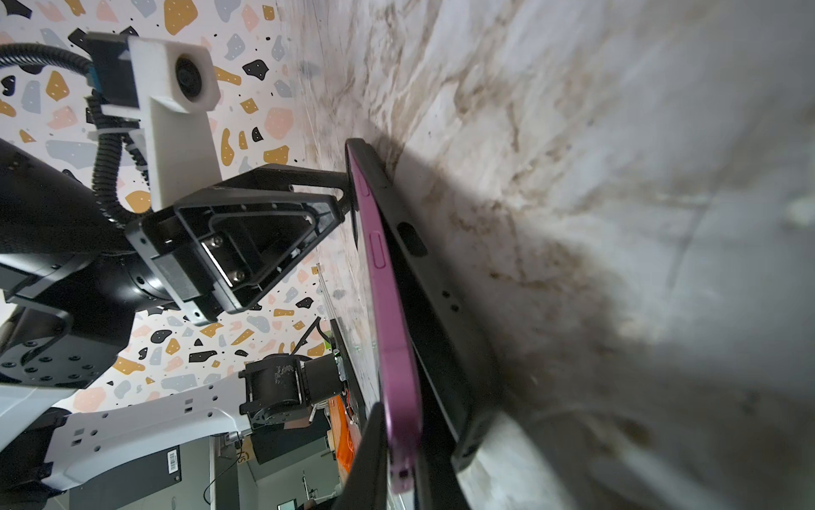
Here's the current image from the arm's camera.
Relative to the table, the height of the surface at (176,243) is 11.0 cm.
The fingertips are 3.1 cm off the table.
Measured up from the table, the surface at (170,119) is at 10.1 cm.
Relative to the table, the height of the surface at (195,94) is 8.7 cm.
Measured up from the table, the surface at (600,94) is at 0.0 cm.
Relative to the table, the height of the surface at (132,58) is 10.7 cm.
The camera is 5.3 cm above the table.
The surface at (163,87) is 9.7 cm above the table.
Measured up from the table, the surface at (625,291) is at 0.0 cm.
